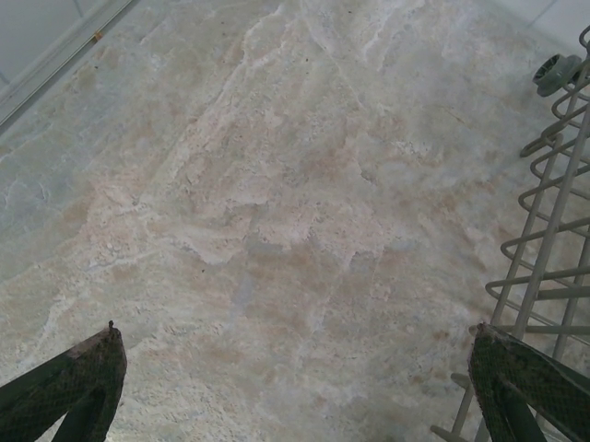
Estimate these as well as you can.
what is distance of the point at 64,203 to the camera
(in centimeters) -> 22.0 cm
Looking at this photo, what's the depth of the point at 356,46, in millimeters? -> 300 mm
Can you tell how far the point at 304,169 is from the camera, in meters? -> 0.258 m
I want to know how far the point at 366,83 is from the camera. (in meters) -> 0.291 m
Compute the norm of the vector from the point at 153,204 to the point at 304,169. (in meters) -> 0.105 m
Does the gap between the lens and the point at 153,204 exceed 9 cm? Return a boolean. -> true
